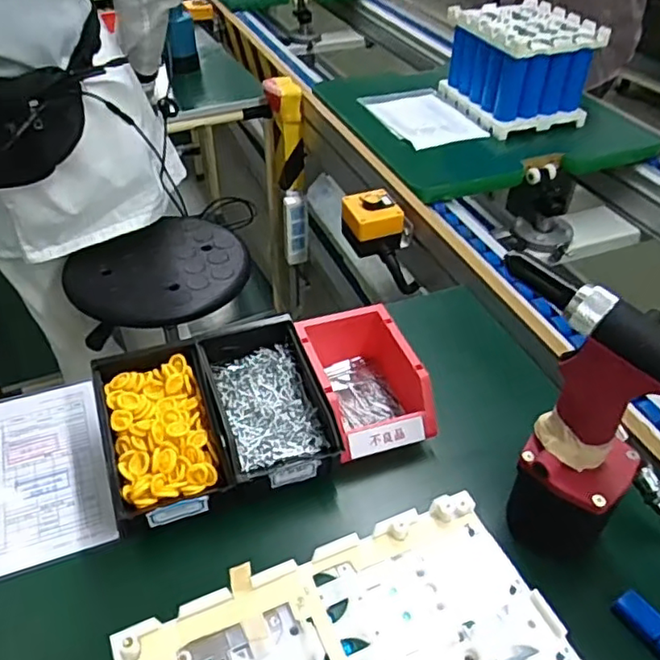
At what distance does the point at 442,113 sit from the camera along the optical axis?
113.5cm

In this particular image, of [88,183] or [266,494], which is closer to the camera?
[266,494]

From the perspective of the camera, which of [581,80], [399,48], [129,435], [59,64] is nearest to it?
[129,435]

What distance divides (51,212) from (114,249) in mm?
128

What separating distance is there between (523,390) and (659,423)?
0.168 m

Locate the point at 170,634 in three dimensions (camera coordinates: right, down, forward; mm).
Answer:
(-90, 172, 342)

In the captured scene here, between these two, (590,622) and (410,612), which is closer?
(410,612)

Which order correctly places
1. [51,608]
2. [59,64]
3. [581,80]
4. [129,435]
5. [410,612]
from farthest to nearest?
[581,80] > [59,64] > [129,435] > [51,608] > [410,612]

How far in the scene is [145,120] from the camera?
1.053m

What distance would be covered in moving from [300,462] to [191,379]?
0.142 metres

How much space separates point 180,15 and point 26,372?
1032mm

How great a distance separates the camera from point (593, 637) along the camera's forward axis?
510 millimetres

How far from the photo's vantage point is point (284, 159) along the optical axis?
4.403 ft

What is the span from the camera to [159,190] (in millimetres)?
1081

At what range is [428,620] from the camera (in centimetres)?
35.8

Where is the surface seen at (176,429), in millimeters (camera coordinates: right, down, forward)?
(-145, 94, 574)

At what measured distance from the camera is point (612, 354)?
421 mm

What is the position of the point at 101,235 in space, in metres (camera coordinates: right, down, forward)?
(-0.392, -0.162, 1.047)

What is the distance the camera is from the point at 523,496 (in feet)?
1.810

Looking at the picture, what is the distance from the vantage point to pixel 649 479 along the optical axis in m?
0.536

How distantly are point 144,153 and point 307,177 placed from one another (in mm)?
419

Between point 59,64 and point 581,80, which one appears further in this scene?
point 581,80

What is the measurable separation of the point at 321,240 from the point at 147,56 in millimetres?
594
